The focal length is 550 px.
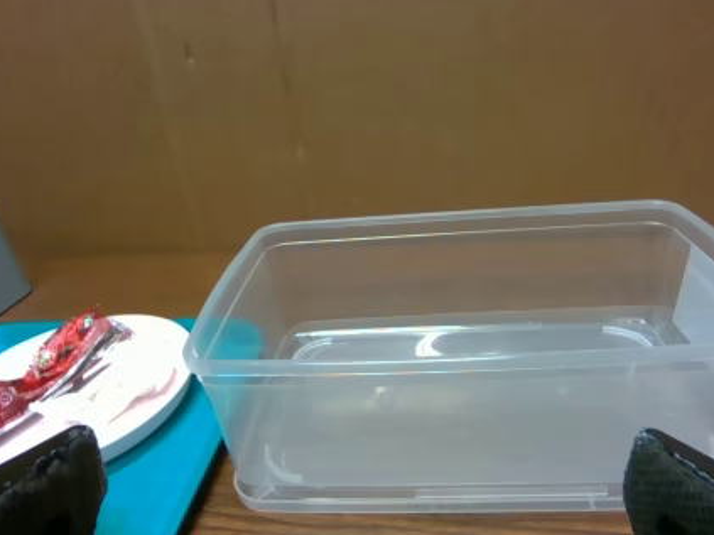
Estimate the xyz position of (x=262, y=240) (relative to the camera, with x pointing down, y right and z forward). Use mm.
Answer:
(-20, -70, 409)

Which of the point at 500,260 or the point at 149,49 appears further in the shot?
the point at 149,49

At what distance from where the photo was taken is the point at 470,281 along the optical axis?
0.433m

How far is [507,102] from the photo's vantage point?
54.2cm

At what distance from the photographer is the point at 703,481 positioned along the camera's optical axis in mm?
74

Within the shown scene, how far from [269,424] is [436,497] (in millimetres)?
102

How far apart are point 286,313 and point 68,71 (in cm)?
39.4

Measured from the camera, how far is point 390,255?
1.399 feet

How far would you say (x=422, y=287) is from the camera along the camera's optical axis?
440 millimetres

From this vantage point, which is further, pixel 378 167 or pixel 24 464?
pixel 378 167

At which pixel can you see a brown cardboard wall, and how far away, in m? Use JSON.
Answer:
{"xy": [367, 90], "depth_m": 0.558}

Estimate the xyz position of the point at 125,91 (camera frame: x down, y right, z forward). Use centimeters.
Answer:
(-19.3, -25.5, 59.9)

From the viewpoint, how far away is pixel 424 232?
0.416 metres

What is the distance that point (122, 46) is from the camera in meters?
0.576

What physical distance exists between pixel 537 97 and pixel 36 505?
548mm

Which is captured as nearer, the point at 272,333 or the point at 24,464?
the point at 24,464

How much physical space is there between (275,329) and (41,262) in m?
0.437

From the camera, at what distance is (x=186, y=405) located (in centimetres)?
40.6
